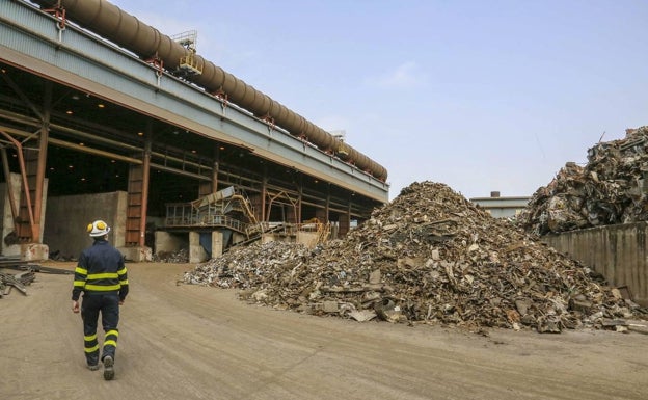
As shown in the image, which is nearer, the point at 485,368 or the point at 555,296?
the point at 485,368

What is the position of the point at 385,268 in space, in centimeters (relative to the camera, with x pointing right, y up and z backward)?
(166, -184, -1138)

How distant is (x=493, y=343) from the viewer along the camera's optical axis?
7500mm

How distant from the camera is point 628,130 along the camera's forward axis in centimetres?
1523

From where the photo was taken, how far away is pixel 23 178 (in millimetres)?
19531

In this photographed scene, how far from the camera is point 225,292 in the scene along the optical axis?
14.6 meters

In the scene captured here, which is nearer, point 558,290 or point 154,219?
point 558,290

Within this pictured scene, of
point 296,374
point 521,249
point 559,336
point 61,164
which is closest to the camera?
point 296,374

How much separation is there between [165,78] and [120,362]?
76.0 ft

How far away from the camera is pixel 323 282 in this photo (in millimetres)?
11898

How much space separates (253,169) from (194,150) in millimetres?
7615

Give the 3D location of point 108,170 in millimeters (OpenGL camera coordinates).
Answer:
(-16338, 2205, -32125)

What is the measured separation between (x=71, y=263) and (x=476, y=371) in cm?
2028

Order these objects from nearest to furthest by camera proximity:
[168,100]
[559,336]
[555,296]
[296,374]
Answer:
[296,374] < [559,336] < [555,296] < [168,100]

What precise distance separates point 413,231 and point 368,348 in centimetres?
664

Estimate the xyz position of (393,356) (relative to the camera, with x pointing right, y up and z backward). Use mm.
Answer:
(1015, -2304, -6227)

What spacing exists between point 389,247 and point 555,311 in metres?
4.53

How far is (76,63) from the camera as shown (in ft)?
67.0

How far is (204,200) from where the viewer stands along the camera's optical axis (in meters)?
29.3

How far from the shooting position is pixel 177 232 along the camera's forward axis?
29.2 metres

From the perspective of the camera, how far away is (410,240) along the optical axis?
12539 millimetres

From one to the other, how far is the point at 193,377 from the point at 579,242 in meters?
13.3

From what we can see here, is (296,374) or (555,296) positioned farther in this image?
(555,296)
